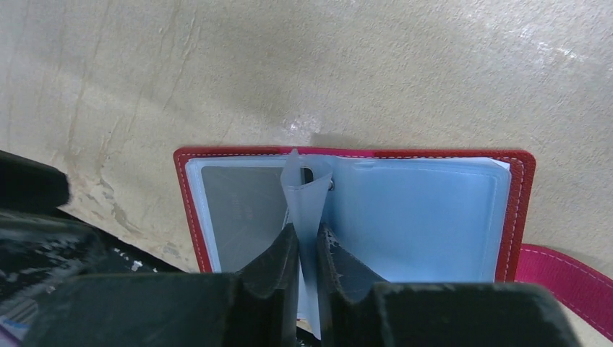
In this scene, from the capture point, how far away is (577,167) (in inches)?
4.45

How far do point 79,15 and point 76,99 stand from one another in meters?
0.04

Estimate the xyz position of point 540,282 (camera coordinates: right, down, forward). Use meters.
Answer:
(0.097, 0.044, 0.131)

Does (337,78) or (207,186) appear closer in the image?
(337,78)

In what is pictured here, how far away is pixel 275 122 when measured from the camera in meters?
0.14

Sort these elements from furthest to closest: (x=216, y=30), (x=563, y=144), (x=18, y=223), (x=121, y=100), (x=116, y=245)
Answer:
(x=116, y=245) → (x=121, y=100) → (x=216, y=30) → (x=563, y=144) → (x=18, y=223)

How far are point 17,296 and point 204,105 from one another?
96 mm

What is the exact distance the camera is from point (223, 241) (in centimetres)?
17.7

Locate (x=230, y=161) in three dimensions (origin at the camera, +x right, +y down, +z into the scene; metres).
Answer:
(-0.040, -0.008, 0.154)

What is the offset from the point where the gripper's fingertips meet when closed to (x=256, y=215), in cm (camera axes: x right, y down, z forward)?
(-2.7, -0.7, 1.7)

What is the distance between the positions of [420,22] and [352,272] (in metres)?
0.09

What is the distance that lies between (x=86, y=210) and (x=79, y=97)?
0.249 feet

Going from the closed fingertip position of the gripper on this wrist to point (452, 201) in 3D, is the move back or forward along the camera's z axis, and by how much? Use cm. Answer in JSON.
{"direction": "back", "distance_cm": 1.8}

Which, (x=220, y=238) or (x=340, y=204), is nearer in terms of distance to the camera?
(x=340, y=204)

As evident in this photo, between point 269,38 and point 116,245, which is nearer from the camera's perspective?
point 269,38

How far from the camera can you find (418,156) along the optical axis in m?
0.13

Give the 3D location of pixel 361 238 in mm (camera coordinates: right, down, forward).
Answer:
(24, 29, 150)

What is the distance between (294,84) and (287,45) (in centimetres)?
1.6

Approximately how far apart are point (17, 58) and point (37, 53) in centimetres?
1.6

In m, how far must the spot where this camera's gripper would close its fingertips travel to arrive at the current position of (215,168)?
0.06

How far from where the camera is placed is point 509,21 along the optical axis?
0.10 metres

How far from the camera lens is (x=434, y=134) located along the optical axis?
0.404 ft

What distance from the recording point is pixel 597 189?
0.11 meters

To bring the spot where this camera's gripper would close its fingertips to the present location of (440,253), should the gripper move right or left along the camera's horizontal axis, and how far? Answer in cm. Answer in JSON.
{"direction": "right", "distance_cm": 6.0}

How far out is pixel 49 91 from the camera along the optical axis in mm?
171

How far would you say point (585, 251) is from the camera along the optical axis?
123mm

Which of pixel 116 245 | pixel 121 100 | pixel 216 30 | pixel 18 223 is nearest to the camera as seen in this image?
pixel 18 223
